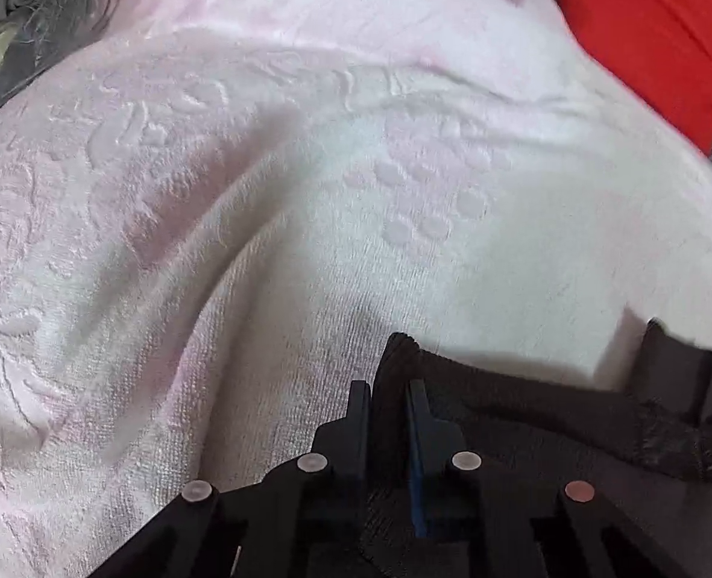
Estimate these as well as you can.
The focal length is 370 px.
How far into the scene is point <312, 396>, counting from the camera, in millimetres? Approximately 149 millimetres
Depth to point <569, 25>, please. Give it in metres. Approximately 0.36 metres
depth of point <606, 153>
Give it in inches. Approximately 10 inches
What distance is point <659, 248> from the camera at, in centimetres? Approximately 24 centimetres
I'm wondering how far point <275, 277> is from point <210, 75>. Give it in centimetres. Approximately 17 centimetres
